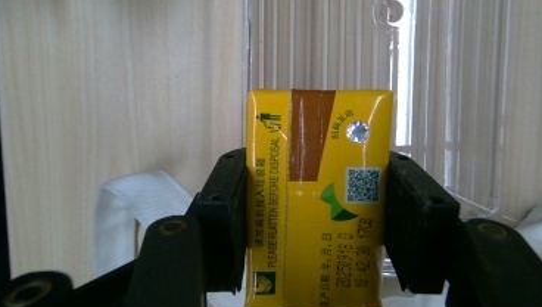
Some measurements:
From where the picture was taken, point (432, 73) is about 8 in away.
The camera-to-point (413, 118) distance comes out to 8 in.
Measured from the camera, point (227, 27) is 8 in away.
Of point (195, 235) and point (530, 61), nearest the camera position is point (195, 235).
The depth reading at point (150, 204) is 6 in.
